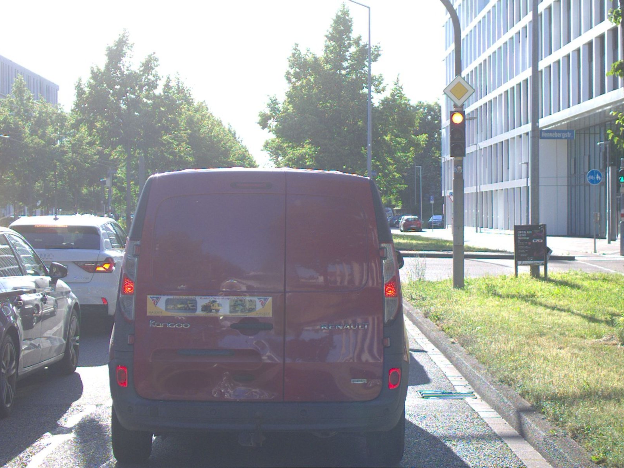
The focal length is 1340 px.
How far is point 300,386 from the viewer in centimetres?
744

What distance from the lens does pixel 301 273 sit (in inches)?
294

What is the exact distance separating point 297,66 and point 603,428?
203 feet

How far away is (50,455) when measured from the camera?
8442mm

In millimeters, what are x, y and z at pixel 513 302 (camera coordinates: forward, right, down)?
(20221, 3058, 1025)

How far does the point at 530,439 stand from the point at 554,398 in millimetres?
762

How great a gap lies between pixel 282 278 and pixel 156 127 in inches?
2466

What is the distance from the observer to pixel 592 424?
28.9 ft

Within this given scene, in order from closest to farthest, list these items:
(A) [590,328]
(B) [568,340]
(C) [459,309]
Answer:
1. (B) [568,340]
2. (A) [590,328]
3. (C) [459,309]

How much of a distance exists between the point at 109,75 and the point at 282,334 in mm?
63263

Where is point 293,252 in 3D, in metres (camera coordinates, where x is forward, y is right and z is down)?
(7.49, -0.10, 0.10)

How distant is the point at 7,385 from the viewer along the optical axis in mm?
9417

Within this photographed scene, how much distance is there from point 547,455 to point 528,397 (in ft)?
5.70

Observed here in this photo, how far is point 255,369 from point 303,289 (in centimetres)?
53

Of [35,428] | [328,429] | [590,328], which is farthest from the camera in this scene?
[590,328]

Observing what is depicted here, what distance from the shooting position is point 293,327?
294 inches

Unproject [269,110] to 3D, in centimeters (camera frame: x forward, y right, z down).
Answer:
(6969, -223, -641)

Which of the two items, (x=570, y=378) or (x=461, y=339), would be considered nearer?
(x=570, y=378)

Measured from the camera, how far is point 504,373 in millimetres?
11702

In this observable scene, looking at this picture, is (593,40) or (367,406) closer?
(367,406)

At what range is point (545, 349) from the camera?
13.3m

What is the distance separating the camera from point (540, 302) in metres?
19.9

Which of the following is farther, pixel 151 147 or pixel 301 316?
pixel 151 147
